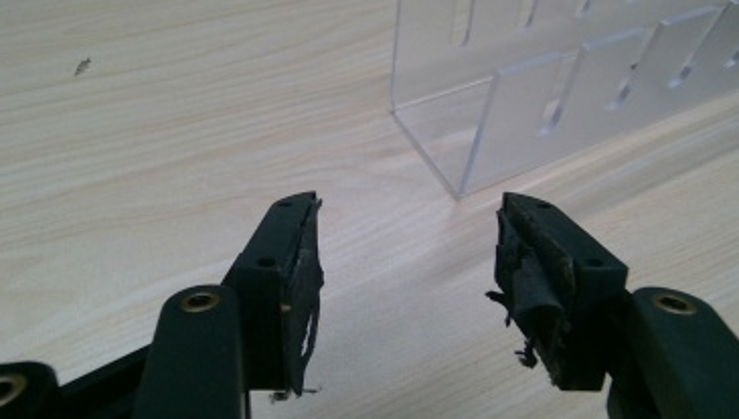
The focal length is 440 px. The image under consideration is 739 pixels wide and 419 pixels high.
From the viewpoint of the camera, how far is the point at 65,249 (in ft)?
0.59

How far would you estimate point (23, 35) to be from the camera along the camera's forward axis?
0.872 ft

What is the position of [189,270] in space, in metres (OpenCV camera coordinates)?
(-0.072, 0.024, 0.176)

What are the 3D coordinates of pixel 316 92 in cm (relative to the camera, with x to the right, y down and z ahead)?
(-2.9, -6.5, 24.2)

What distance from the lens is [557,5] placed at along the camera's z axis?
22.4 centimetres

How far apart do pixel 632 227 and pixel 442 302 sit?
0.10 meters

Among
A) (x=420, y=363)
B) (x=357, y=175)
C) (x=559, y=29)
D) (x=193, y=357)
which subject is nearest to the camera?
(x=193, y=357)

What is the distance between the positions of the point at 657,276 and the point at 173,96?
249 mm

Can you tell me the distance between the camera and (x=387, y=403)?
14.9 cm

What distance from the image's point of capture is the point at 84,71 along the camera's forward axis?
24.7 centimetres

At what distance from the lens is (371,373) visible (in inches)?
6.10

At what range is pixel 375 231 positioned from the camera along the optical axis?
0.621 feet

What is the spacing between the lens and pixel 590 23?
0.24 m

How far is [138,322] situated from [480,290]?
5.15 inches

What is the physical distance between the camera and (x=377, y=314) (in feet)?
0.55

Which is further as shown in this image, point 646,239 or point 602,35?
point 602,35

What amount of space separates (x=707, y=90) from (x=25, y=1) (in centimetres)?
41.4

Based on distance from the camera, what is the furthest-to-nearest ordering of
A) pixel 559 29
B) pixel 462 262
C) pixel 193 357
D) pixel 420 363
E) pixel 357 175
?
pixel 559 29 → pixel 357 175 → pixel 462 262 → pixel 420 363 → pixel 193 357

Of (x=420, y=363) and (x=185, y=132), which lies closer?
(x=420, y=363)

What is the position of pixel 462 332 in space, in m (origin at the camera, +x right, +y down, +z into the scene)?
(0.035, 0.046, 0.164)

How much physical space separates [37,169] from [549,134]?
233mm

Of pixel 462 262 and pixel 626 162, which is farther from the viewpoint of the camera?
pixel 626 162

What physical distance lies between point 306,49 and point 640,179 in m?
0.20
